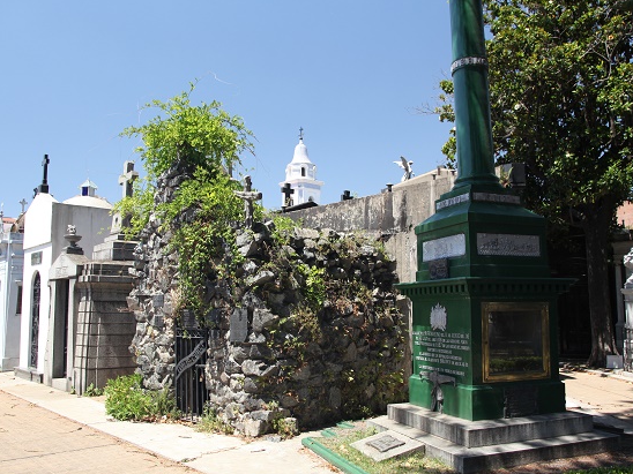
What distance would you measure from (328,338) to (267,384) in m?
1.36

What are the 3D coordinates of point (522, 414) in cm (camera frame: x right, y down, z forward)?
(260, 224, 706)

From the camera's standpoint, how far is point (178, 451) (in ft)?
25.2

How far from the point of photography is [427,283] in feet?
25.8

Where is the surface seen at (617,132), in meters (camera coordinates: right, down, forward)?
(7.76, -2.71, 14.61)

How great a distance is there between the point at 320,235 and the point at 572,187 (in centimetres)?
821

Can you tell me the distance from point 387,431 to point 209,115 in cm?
652

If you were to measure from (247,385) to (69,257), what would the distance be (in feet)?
25.7

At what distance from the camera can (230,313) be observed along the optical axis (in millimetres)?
8949

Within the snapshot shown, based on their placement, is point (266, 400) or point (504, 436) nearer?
point (504, 436)

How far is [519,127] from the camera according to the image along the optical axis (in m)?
15.2

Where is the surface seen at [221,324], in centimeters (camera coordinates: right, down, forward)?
(-156, 144, 913)

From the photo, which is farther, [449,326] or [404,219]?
[404,219]

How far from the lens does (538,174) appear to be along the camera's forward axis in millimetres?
16278

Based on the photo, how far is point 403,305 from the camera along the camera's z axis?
10.5 metres

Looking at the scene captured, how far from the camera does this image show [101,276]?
42.8 ft

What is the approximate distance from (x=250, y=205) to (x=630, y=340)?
34.7 feet

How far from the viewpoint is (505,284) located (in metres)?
7.17

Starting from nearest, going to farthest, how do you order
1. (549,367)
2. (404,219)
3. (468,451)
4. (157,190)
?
(468,451) < (549,367) < (157,190) < (404,219)

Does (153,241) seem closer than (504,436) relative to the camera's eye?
No

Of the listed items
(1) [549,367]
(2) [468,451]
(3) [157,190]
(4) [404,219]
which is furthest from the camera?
(4) [404,219]

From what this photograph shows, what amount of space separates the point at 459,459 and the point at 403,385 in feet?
13.5

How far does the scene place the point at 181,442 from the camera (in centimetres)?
820
